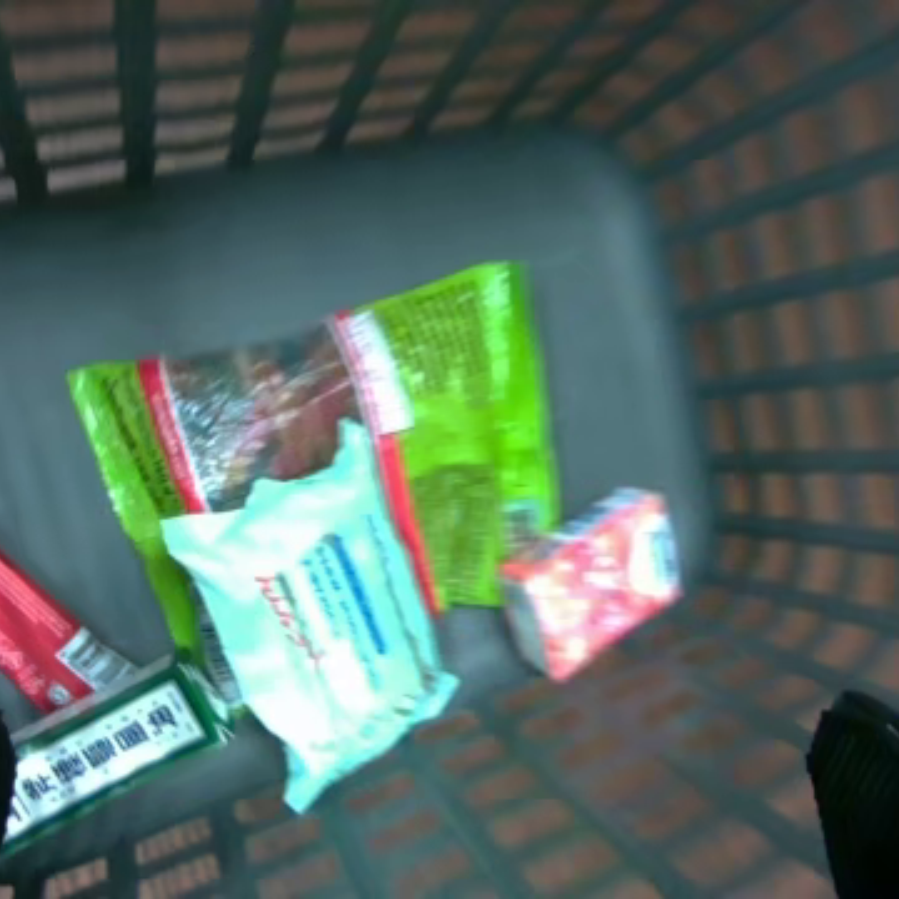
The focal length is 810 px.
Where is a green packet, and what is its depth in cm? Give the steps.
Location: (156, 720)
Opposite edges: (77, 702), (121, 791)
Size in pixels = sqrt((121 - 77)**2 + (791 - 702)**2) = 99 px
True size ~ 3.3 cm
Depth = focal length * true size / size in pixels = 810 * 3.3 / 99 = 27.0 cm
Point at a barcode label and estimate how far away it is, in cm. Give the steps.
Location: (111, 747)
Opposite edges: (75, 729), (106, 788)
Size in pixels = sqrt((106 - 75)**2 + (788 - 729)**2) = 67 px
True size ~ 2.3 cm
Depth = focal length * true size / size in pixels = 810 * 2.3 / 67 = 27.8 cm
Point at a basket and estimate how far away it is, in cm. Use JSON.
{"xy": [845, 203], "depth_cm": 27.3}
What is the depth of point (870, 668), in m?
0.282
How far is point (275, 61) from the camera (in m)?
0.226
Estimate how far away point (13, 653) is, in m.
0.279
